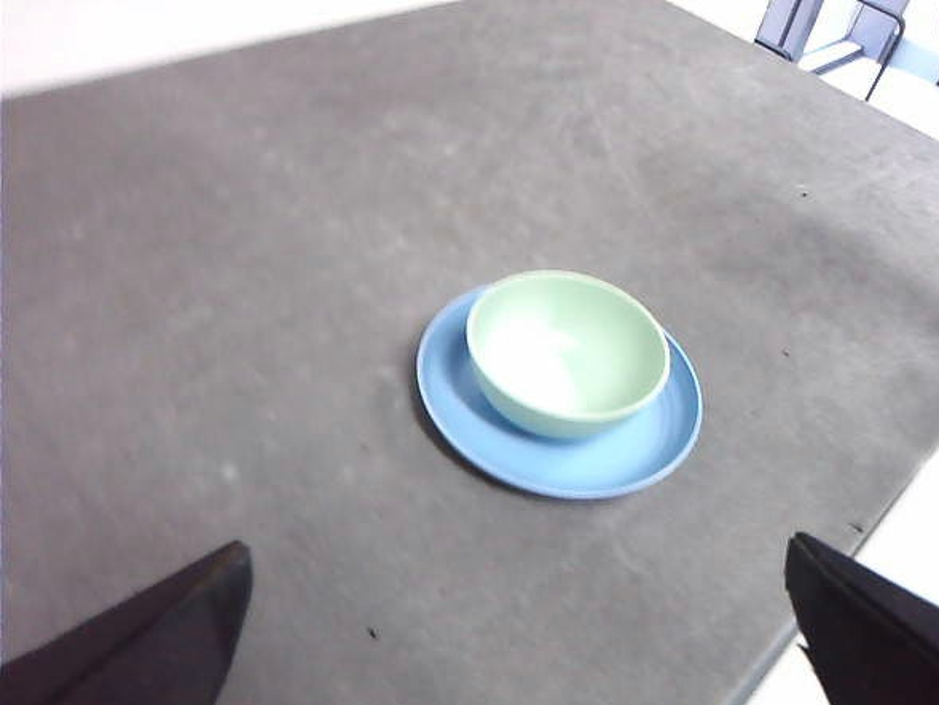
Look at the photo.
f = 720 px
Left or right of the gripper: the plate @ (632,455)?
right
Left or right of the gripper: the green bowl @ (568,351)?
right
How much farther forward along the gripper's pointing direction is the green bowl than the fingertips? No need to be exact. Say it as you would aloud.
sixteen inches
